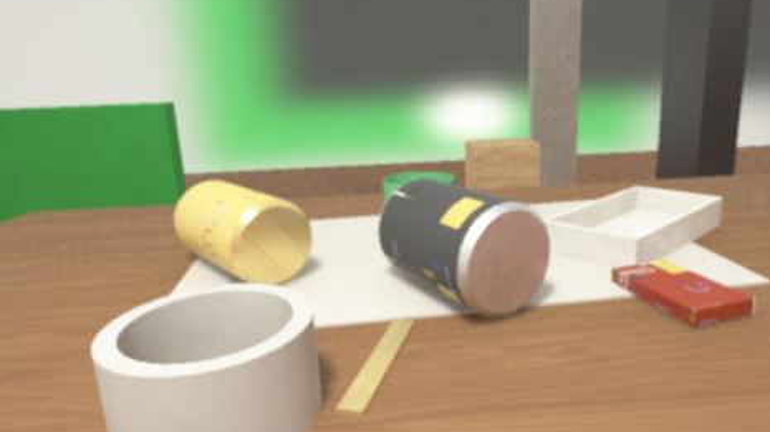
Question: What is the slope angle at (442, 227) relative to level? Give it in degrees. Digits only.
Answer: 55

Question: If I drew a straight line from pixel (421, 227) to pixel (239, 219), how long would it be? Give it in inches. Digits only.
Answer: 5

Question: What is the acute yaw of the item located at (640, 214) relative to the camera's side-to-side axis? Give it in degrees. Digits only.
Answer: 40

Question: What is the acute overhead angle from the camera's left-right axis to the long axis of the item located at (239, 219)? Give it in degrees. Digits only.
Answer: 52

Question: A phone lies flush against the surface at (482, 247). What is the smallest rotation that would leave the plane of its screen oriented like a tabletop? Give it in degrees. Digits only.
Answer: 89

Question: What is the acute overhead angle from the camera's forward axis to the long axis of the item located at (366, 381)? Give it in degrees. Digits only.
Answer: 18

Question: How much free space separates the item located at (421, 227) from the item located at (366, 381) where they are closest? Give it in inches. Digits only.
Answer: 1

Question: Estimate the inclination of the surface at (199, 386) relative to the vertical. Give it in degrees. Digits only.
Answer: 0

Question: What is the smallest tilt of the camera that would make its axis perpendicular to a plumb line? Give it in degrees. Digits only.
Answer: 15

